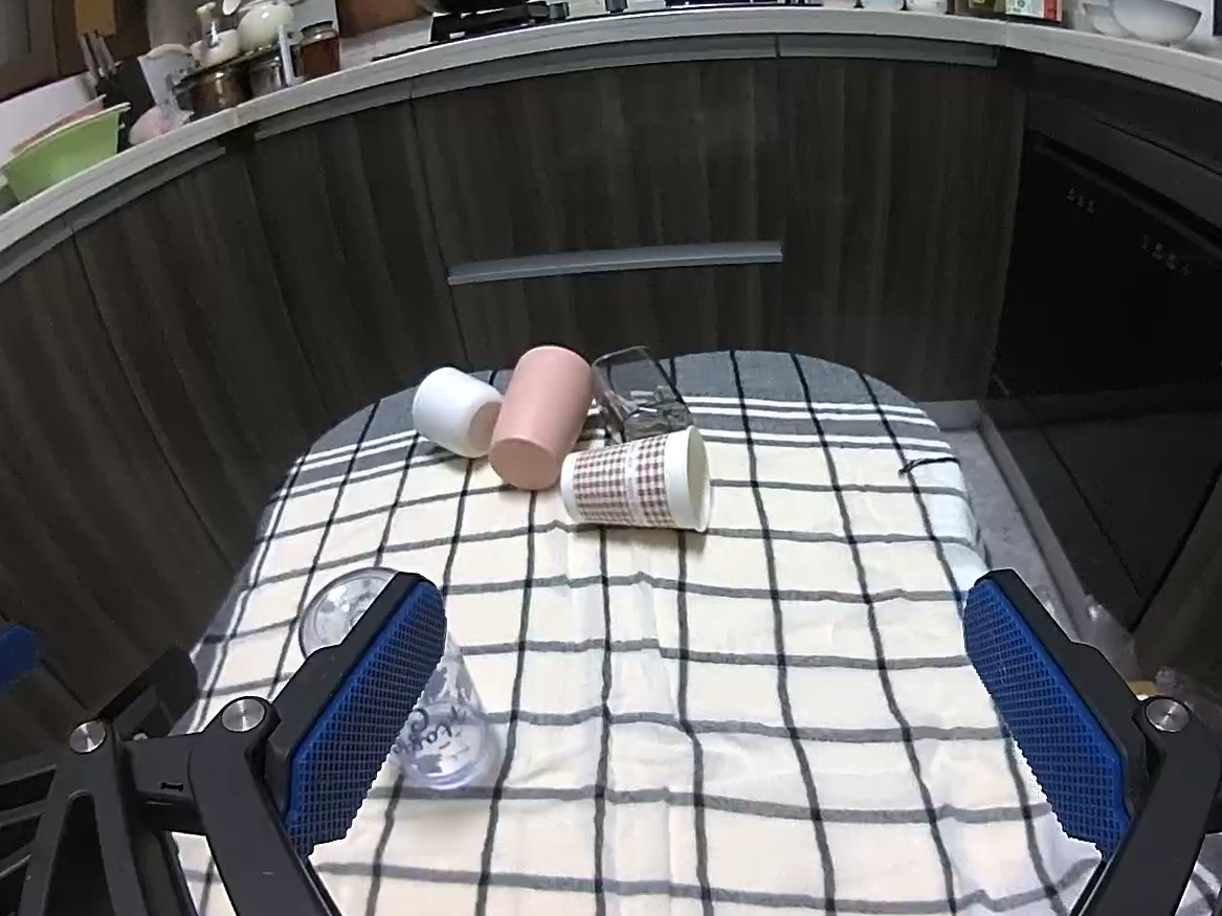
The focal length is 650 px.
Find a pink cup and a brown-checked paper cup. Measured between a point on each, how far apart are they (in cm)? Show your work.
Pink cup: at (546, 405), depth ≈ 49.4 cm
Brown-checked paper cup: at (656, 481), depth ≈ 41.8 cm
Offset in the image plane ≈ 10.3 cm
Depth offset = 49.4 - 41.8 = 7.6 cm
Total distance = √(offset in the image plane² + depth offset²) = √(10.3² + 7.6²) = 12.8 cm
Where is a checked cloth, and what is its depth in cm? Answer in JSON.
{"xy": [760, 802], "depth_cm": 28.0}
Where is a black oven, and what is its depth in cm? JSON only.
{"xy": [1145, 292], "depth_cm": 64.0}
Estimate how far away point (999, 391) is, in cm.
112.9
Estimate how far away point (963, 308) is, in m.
1.117
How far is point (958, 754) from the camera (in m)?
0.289
